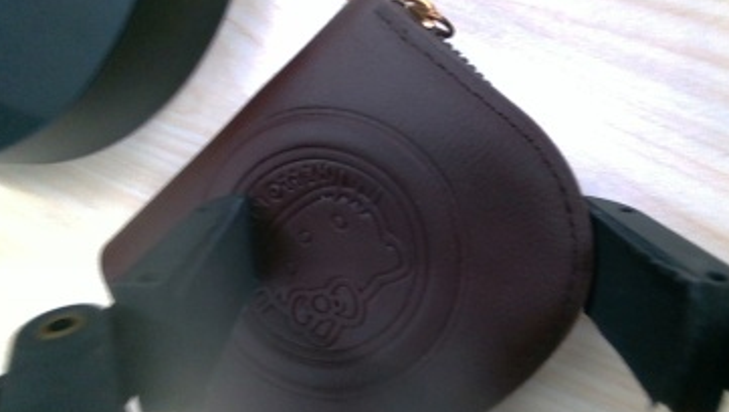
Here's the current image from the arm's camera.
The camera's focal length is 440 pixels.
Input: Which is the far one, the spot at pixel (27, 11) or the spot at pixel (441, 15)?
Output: the spot at pixel (27, 11)
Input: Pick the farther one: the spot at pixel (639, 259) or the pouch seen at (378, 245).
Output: the pouch seen at (378, 245)
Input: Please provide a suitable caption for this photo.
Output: A dark brown zippered pouch embossed with a cartoon character rests between the jaws of a gripper.
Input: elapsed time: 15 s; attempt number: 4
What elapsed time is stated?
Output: 15 seconds
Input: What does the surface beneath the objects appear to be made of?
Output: The surface appears to be made of light-coloured wood.
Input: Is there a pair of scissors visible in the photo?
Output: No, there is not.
